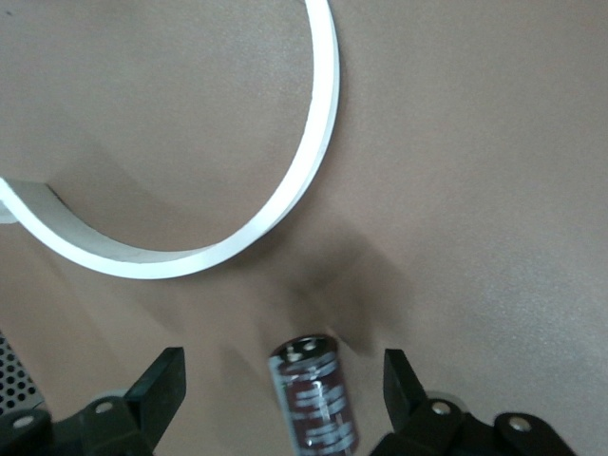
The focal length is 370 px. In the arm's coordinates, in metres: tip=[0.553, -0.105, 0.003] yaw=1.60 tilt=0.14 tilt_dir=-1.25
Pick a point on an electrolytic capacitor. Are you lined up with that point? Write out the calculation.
Electrolytic capacitor: pixel (316, 398)
Going straight down, the gripper lands at: (283, 371)
Error right in the picture ≈ 0.017 m
Error up in the picture ≈ -0.001 m
Picture right, in the arm's axes = (cos(yaw), sin(yaw)) = (cos(1.60), sin(1.60)) = (-0.029, 1.000)
Picture up, in the arm's axes = (-sin(yaw), cos(yaw)) = (-1.000, -0.029)
Move = error right × picture right + error up × picture up = 0.017 × (-0.029, 1.000) + (-0.001) × (-1.000, -0.029) = (0.001, 0.017) m
New position = tip + move = (0.553, -0.105) + (0.001, 0.017) = (0.554, -0.088) m
Length of the move = √(0.001² + 0.017²) = 0.017 m
Lined up (within 0.02 m)? 0.017 < 0.02, so yes
